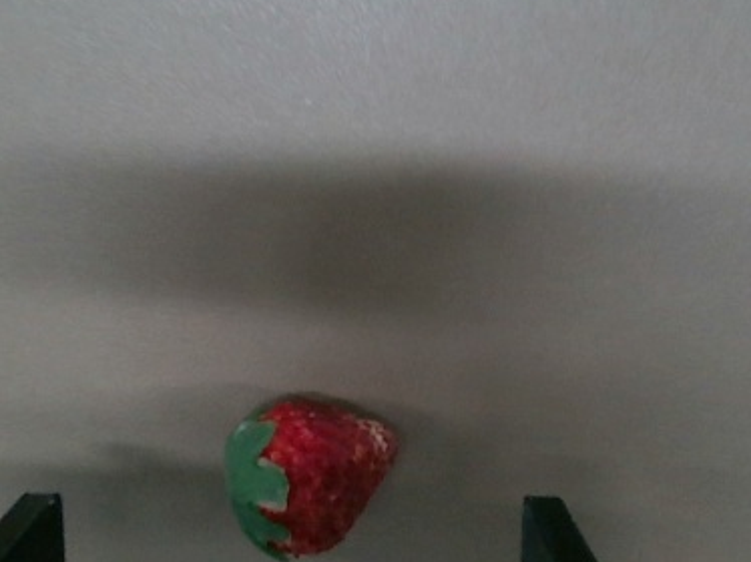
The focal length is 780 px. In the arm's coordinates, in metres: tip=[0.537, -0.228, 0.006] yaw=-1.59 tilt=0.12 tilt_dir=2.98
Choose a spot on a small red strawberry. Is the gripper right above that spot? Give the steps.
Small red strawberry: pixel (308, 460)
Going straight down, the gripper lands at: (294, 513)
Error right in the picture ≈ 0.004 m
Error up in the picture ≈ 0.016 m
Picture right, in the arm's axes = (cos(yaw), sin(yaw)) = (cos(-1.59), sin(-1.59)) = (-0.019, -1.000)
Picture up, in the arm's axes = (-sin(yaw), cos(yaw)) = (1.000, -0.019)
Move = error right · picture right + error up · picture up = 0.004 · (-0.019, -1.000) + 0.016 · (1.000, -0.019) = (0.016, -0.004) m
Target = tip + move = (0.537, -0.228) + (0.016, -0.004) = (0.553, -0.232) m
Distance to move = √(0.016² + (-0.004)²) = 0.016 m
Lined up (within 0.02 m)? 0.016 < 0.02, so yes
